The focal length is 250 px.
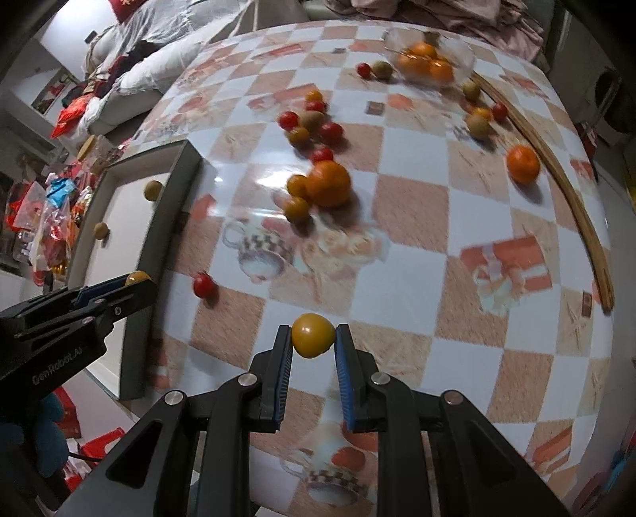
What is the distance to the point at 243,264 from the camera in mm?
205

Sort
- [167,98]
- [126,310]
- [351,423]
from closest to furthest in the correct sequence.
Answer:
[351,423] < [126,310] < [167,98]

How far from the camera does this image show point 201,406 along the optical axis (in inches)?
2.67

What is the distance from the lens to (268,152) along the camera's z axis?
23.1cm

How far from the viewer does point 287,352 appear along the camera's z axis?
0.324 ft

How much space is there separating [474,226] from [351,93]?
0.672ft

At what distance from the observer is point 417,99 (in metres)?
0.212

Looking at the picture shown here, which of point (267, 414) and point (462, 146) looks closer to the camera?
point (267, 414)

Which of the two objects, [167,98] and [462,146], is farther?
[167,98]

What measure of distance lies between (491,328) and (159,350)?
0.988 ft

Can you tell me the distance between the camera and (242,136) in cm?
24.7

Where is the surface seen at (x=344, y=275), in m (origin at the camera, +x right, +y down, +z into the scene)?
(0.025, 0.003, 0.184)

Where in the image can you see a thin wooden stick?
[572, 199]

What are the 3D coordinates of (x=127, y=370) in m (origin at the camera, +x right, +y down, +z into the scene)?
(-0.179, 0.095, 0.172)

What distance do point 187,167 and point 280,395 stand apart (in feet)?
0.847

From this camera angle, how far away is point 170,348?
202 millimetres

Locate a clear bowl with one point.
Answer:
[461,52]

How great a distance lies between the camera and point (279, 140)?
0.232 metres

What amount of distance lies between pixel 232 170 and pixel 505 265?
277 millimetres
